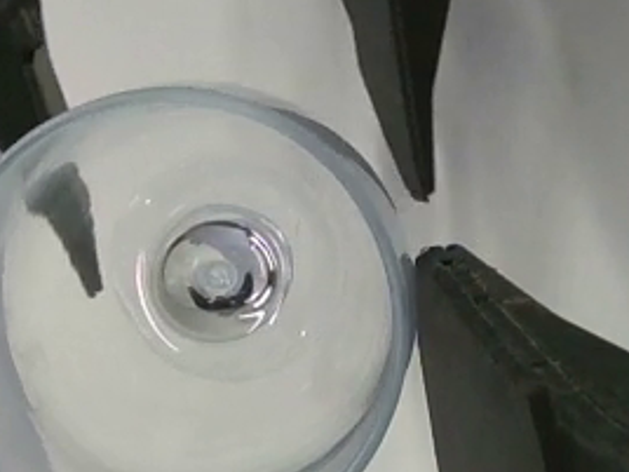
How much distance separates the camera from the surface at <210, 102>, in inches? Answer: That's 5.9 inches.
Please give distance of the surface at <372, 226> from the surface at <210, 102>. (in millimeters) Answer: Straight line: 33 millimeters.
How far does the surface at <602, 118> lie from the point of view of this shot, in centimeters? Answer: 31.9 centimeters from the camera.
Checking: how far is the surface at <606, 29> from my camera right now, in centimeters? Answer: About 31.7 centimeters.
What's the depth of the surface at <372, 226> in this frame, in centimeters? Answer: The camera is 15.3 centimeters from the surface at <372, 226>.
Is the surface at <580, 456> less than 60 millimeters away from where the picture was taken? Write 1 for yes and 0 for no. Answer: 0
